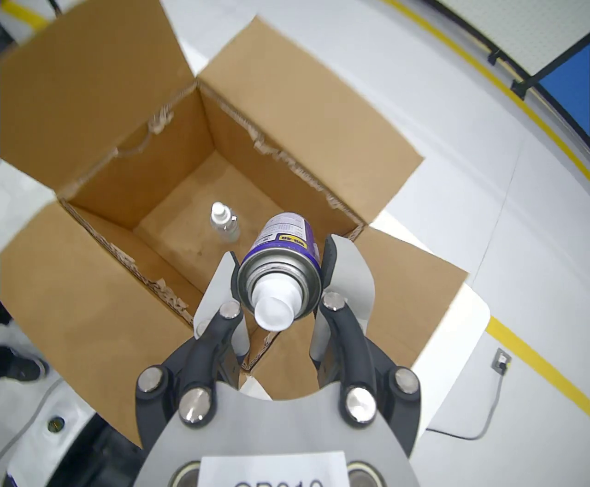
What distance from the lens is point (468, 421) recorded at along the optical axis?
1015 mm

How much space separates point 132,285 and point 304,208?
0.254 meters

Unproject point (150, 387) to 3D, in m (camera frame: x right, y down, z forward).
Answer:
(-0.043, 0.046, 0.068)

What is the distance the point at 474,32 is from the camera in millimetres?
1380

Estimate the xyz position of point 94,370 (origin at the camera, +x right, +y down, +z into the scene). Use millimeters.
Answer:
(-195, 132, 216)

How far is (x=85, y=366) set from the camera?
0.215 metres

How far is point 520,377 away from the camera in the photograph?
1104mm

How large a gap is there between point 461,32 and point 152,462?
247.0cm

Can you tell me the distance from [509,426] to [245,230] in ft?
5.691

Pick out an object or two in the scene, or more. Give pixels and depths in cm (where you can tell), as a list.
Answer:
- purple-and-white spray can [281,258]: 10.6 cm
- box [295,115]: 29.4 cm
- small clear bottle [223,224]

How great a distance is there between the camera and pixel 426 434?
97.7cm

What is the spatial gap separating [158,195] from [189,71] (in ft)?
0.670

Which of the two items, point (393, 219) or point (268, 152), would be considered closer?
point (268, 152)

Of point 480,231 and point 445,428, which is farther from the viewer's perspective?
point 480,231

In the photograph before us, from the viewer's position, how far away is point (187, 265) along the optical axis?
0.397 metres

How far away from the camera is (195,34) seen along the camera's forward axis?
47.41 inches

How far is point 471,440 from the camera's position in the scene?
999 mm

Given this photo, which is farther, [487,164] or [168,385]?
[487,164]
